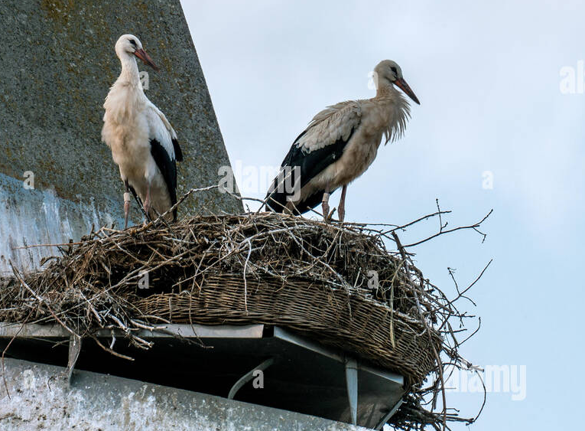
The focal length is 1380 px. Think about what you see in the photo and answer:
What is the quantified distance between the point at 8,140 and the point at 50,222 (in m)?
0.53

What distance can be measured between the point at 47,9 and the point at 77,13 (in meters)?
0.39

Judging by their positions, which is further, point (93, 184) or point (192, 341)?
point (93, 184)

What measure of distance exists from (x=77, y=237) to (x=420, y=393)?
223 cm

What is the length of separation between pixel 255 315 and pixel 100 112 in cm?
292

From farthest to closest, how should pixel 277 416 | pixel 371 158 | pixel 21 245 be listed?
pixel 371 158, pixel 21 245, pixel 277 416

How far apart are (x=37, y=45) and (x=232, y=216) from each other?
7.49 feet

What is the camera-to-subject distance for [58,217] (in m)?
8.09

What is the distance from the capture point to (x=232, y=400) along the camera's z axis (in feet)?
21.6

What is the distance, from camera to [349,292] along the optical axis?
6747mm

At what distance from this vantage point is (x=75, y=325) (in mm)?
6570

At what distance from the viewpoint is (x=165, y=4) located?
10.4 m

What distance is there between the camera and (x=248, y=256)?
21.7 ft

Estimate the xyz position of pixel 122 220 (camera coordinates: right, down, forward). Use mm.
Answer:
(-1090, 30, 8859)

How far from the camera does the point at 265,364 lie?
267 inches

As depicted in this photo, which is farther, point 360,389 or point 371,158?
point 371,158

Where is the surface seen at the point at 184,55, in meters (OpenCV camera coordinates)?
(-0.80, -1.19, 10.30)

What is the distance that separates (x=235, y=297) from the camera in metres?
6.56

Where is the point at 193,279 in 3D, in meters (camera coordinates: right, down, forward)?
(-0.47, 0.31, 6.62)

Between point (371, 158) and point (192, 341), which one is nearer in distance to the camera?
point (192, 341)

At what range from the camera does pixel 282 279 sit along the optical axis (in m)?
6.60

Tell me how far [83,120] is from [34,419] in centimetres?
270

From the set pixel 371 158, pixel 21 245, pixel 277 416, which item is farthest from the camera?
pixel 371 158
